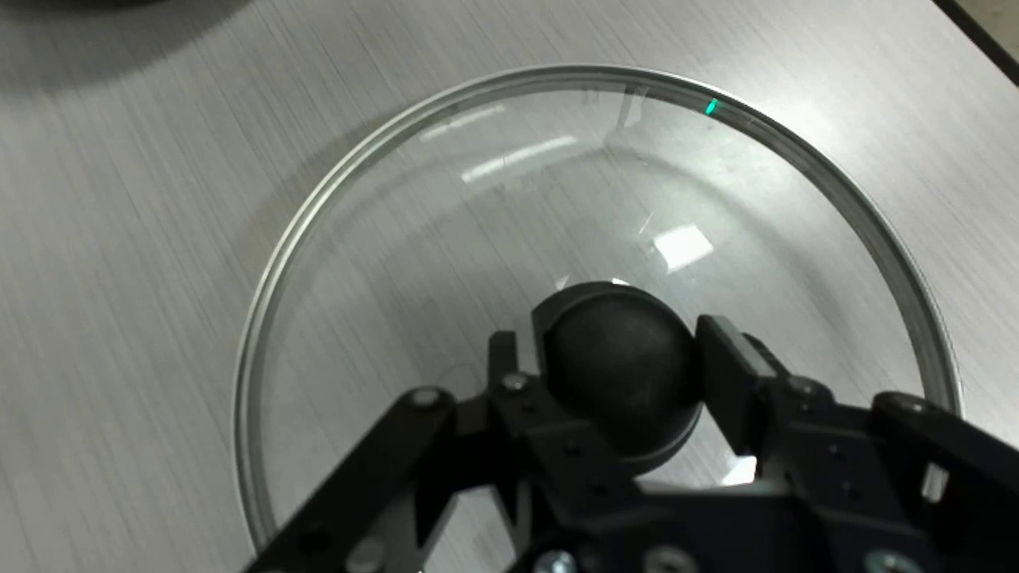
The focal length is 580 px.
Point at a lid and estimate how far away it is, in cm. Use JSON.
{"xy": [564, 176], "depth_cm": 25.6}
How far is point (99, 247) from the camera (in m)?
0.252
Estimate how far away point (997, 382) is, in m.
0.233
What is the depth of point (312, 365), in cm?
23.7
